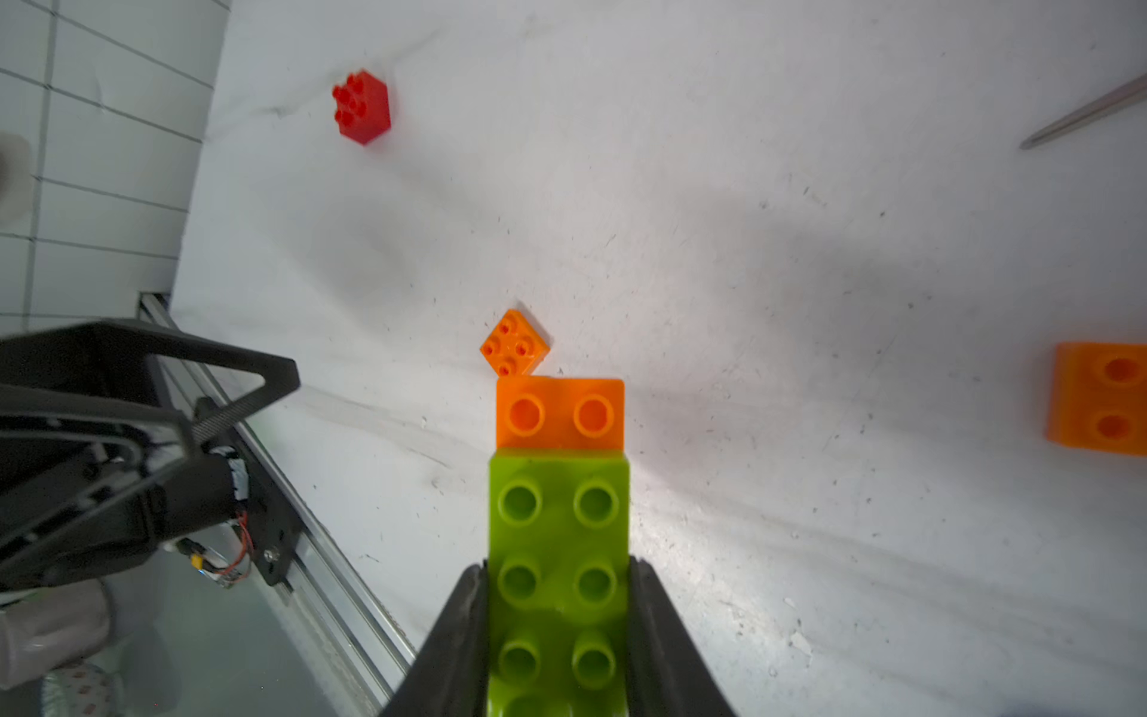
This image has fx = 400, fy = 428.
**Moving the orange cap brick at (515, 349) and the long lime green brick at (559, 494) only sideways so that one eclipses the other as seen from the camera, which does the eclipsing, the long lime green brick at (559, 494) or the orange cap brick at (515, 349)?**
the long lime green brick

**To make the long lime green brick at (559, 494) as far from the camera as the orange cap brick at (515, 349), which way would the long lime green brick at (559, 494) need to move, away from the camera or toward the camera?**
away from the camera

